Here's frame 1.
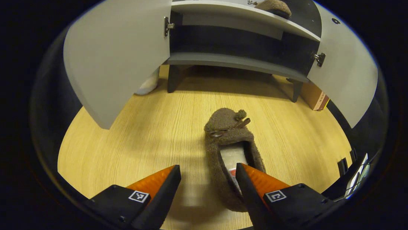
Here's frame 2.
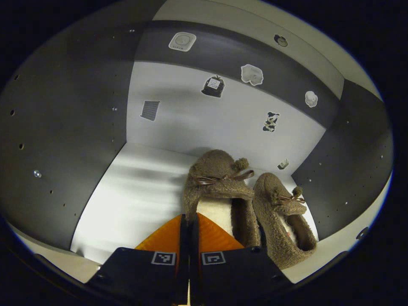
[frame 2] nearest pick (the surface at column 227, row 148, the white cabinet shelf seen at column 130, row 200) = the white cabinet shelf seen at column 130, row 200
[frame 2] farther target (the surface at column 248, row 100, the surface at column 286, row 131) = the surface at column 286, row 131
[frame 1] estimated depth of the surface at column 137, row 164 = 0.20 meters
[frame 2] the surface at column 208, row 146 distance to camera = 0.31 meters
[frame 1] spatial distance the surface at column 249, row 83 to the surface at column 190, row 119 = 0.30 meters
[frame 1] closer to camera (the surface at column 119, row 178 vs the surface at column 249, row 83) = the surface at column 119, row 178
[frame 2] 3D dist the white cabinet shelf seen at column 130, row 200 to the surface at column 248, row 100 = 0.29 meters
